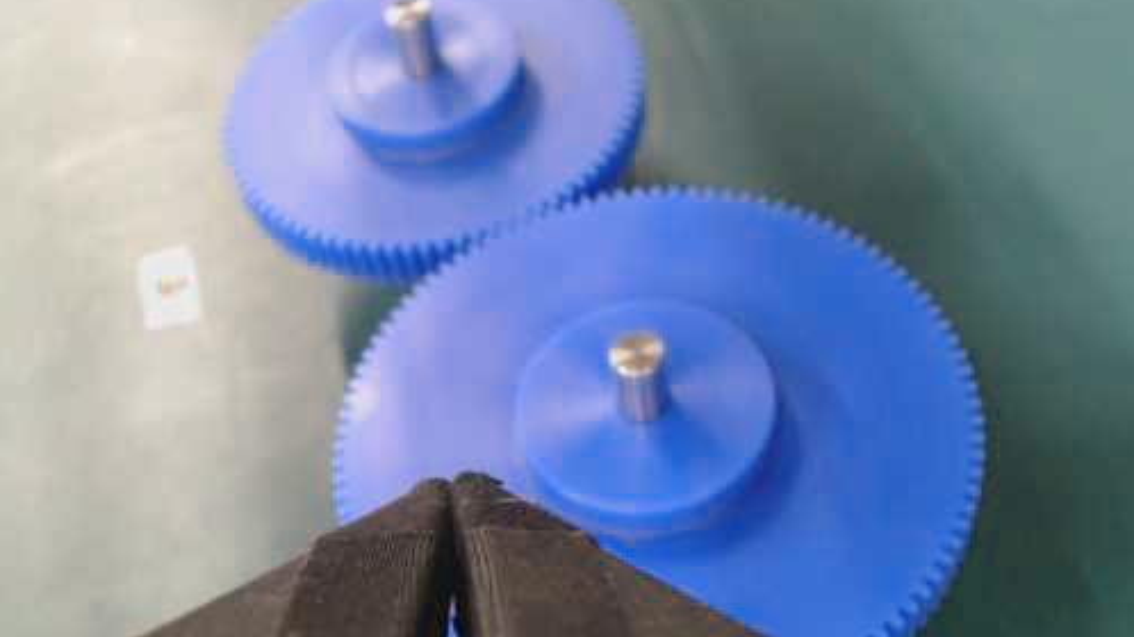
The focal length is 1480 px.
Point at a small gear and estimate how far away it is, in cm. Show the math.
Pixel: (431, 105)
Edges: (245, 194), (622, 13)
Size in the image = √((622 − 245)² + (194 − 13)²) = 418 px
Physical size ≈ 11.8 cm
Distance = focal length × physical size / size in the image = 1480 × 11.8 / 418 = 41.8 cm
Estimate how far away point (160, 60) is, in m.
0.513
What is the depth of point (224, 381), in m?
0.431
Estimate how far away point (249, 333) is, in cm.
43.9
